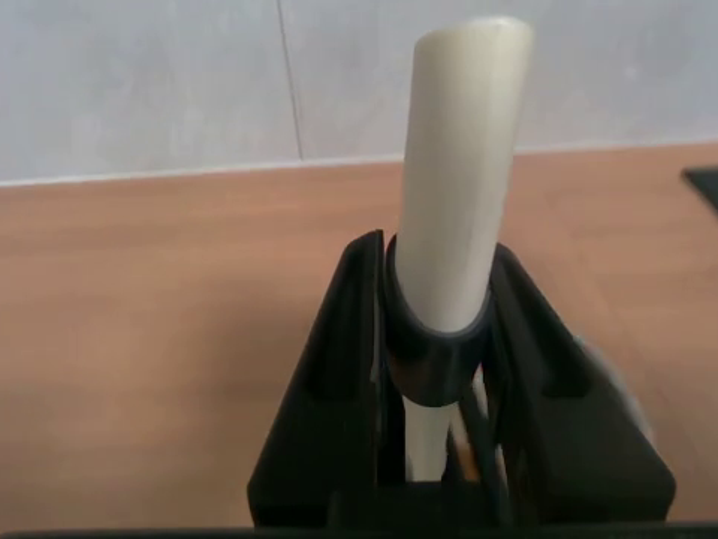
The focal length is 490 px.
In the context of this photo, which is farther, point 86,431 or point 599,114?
point 599,114

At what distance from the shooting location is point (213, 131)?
2.095ft

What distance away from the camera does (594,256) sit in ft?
1.669

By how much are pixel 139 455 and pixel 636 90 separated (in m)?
0.711

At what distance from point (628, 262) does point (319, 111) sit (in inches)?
16.26

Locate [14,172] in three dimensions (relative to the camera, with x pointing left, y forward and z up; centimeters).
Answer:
(45.1, 66.2, 12.7)

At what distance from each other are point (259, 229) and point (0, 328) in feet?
0.848

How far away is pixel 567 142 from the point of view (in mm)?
660

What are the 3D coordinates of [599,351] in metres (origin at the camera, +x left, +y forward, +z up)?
(-0.219, 0.423, -0.074)

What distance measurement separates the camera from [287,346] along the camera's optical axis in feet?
1.453

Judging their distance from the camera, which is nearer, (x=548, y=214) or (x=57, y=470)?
(x=57, y=470)

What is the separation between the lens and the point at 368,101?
62.0 cm

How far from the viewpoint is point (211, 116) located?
62.3cm

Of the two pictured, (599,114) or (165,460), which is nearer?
(165,460)

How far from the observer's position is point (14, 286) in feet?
1.662

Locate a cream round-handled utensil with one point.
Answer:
(467, 135)

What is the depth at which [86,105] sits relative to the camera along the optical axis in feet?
1.980

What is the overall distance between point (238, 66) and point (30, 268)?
31.6 cm
